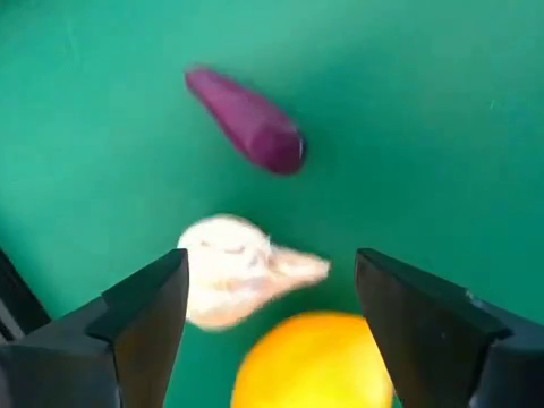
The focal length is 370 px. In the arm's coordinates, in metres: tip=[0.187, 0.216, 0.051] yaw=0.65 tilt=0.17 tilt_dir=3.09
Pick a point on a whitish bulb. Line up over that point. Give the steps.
Whitish bulb: pixel (247, 271)
Spot straight below the gripper: (279, 218)
Gap right in the picture ~ -0.012 m
Gap up in the picture ~ -0.017 m
Picture right, in the arm's axes = (cos(yaw), sin(yaw)) = (cos(0.65), sin(0.65)) = (0.796, 0.605)
Picture up, in the arm's axes = (-sin(yaw), cos(yaw)) = (-0.605, 0.796)
Move = gap right * picture right + gap up * picture up = -0.012 * (0.796, 0.605) + (-0.017) * (-0.605, 0.796) = (0.001, -0.021) m
Target = tip + move = (0.187, 0.216) + (0.001, -0.021) = (0.188, 0.195) m
Distance to move = sqrt(0.001**2 + (-0.021)**2) = 0.021 m
Lined up already (within 0.02 m)? 0.021 >= 0.02, so no
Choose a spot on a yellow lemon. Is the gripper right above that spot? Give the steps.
Yellow lemon: pixel (312, 366)
Spot straight below the gripper: (279, 218)
Gap right in the picture ~ 0.014 m
Gap up in the picture ~ -0.046 m
Picture right, in the arm's axes = (cos(yaw), sin(yaw)) = (cos(0.65), sin(0.65)) = (0.796, 0.605)
Picture up, in the arm's axes = (-sin(yaw), cos(yaw)) = (-0.605, 0.796)
Move = gap right * picture right + gap up * picture up = 0.014 * (0.796, 0.605) + (-0.046) * (-0.605, 0.796) = (0.039, -0.028) m
Target = tip + move = (0.187, 0.216) + (0.039, -0.028) = (0.226, 0.188) m
Distance to move = sqrt(0.039**2 + (-0.028)**2) = 0.048 m
Lined up (within 0.02 m)? 0.048 >= 0.02, so no
